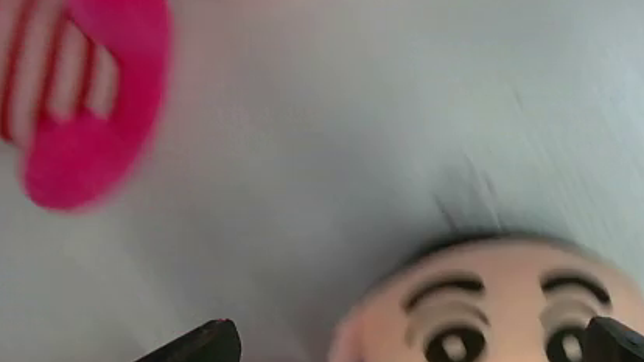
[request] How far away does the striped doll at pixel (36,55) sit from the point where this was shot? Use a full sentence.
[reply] Seen from the camera, the striped doll at pixel (36,55) lies at a depth of 0.235 metres.
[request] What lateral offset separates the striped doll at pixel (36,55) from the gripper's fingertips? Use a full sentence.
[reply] The left/right gap between the gripper fingers and the striped doll at pixel (36,55) measures 0.147 metres to the left.
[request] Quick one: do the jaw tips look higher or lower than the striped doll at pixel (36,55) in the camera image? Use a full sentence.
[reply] The jaw tips are lower in the camera image.
